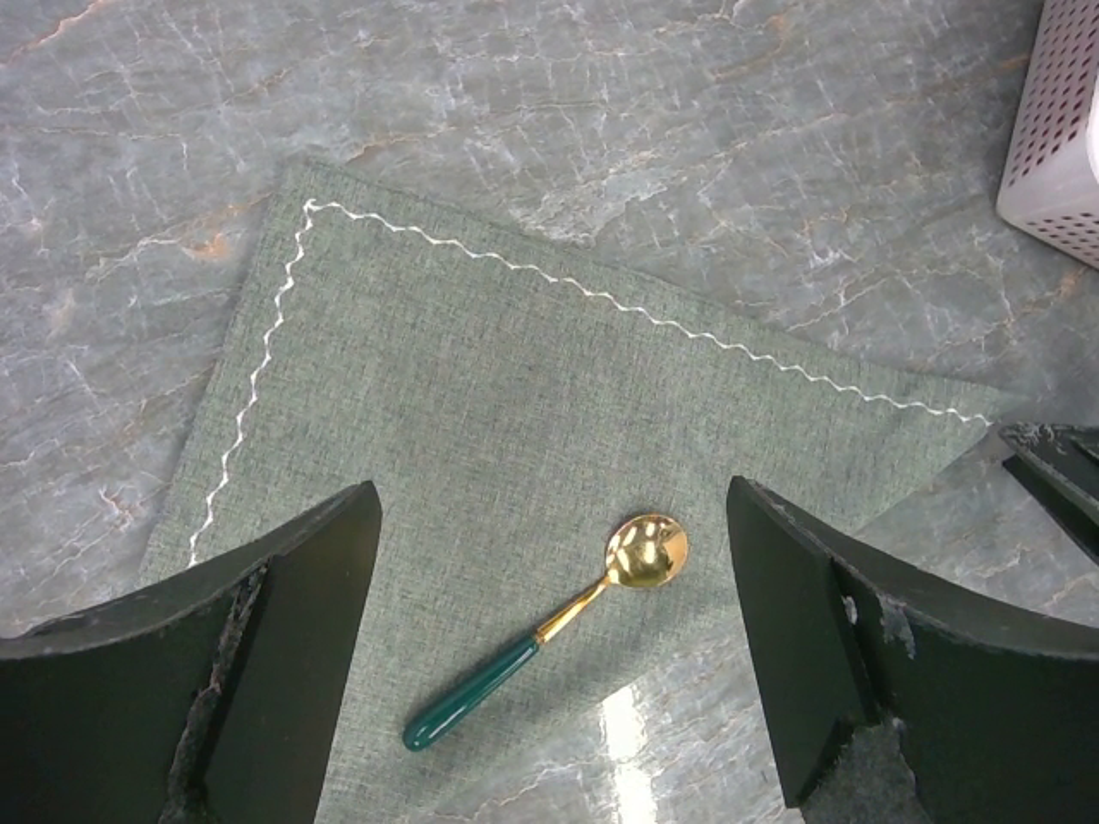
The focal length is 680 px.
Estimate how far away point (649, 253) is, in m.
0.412
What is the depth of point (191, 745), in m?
0.075
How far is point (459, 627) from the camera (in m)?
0.364
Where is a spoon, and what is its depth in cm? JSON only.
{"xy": [646, 548], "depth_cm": 38.6}
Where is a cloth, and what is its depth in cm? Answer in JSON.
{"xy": [528, 393], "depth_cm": 38.5}
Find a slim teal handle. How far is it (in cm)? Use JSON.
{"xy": [452, 708], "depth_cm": 34.9}
